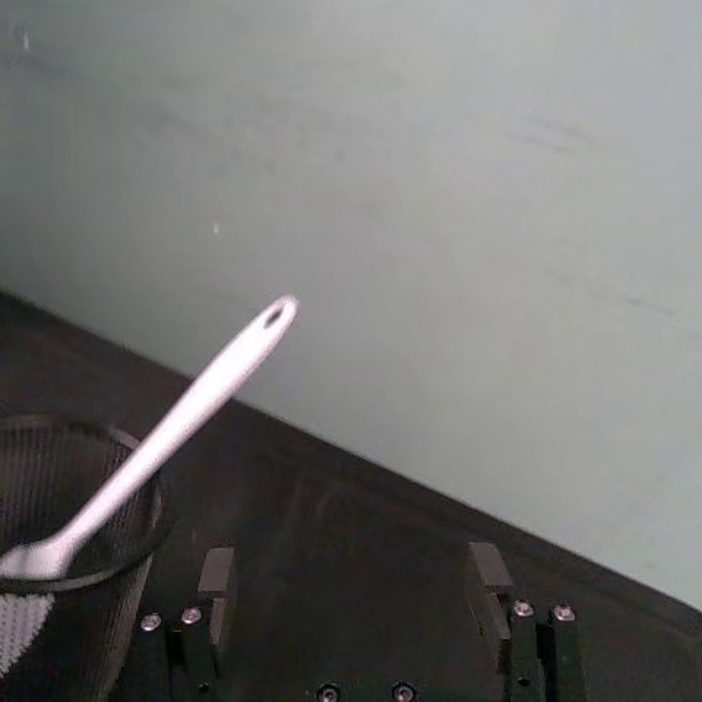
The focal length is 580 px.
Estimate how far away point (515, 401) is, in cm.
72.4
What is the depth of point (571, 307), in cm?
66.6
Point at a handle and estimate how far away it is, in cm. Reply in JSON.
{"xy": [246, 351], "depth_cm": 22.8}
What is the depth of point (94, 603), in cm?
19.0
